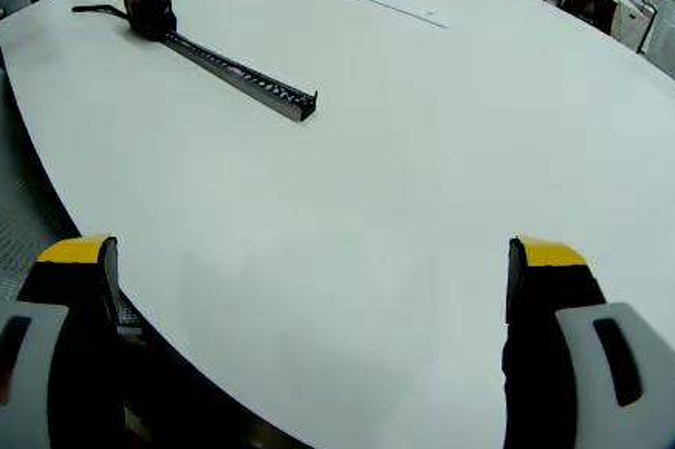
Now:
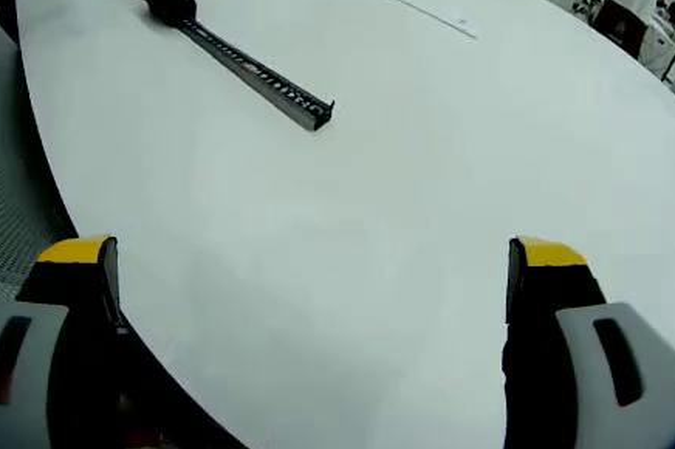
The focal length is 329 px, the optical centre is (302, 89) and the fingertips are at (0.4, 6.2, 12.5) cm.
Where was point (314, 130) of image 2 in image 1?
[301, 120]
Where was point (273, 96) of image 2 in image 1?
[258, 94]
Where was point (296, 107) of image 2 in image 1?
[281, 101]
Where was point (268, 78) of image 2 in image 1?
[252, 78]
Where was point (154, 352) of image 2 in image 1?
[169, 344]
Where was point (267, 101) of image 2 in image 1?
[252, 98]
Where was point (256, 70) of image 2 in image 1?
[240, 72]
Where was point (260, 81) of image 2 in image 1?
[245, 81]
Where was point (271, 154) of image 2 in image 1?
[262, 145]
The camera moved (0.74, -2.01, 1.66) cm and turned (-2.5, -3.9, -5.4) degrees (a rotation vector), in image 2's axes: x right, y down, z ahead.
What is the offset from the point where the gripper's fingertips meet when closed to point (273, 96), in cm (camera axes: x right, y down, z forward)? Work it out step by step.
Same point in image 1: (258, 94)
Lens distortion: small
Without the rotation = (258, 94) rotated by (2.5, 3.9, 5.4) degrees = (281, 77)
Shift in y = 77 - 96 = -19 px
Pixels from centre = 77 - 89 = -12 px
Depth = (focal length * move down - pixels from centre * move ahead) / shift = (329 * (-2.01) - (-12) * 1.66) / (-19) = (-661.29 - (-19.92)) / (-19) = -641.37 / (-19) = 33.8 cm
Right of the camera = (x - centre x) * depth / focal length = (273 - 302) * 33.8 / 329 = -3.0 cm
Down from the camera = (y - centre y) * depth / focal length = (96 - 89) * 33.8 / 329 = 0.7 cm
From the fingertips = (right, down, depth) - fingertips = (-3.0, 0.7, 33.8) - (0.4, 6.2, 12.5) = (-3.4, -5.5, 21.3) cm
Between the fingers? no
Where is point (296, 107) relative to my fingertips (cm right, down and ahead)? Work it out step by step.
Same point in image 1: (281, 101)
Lens distortion: small
Without the rotation = (281, 101) rotated by (2.5, 3.9, 5.4) degrees = (303, 86)
Shift in y = 86 - 107 = -21 px
Pixels from centre = 86 - 89 = -3 px
Depth = (focal length * move down - pixels from centre * move ahead) / shift = (329 * (-2.01) - (-3) * 1.66) / (-21) = (-661.29 - (-4.98)) / (-21) = -656.31 / (-21) = 31.3 cm
Right of the camera = (x - centre x) * depth / focal length = (296 - 302) * 31.3 / 329 = -0.6 cm
Down from the camera = (y - centre y) * depth / focal length = (107 - 89) * 31.3 / 329 = 1.7 cm
From the fingertips = (right, down, depth) - fingertips = (-0.6, 1.7, 31.3) - (0.4, 6.2, 12.5) = (-1.0, -4.5, 18.8) cm
Between the fingers? no
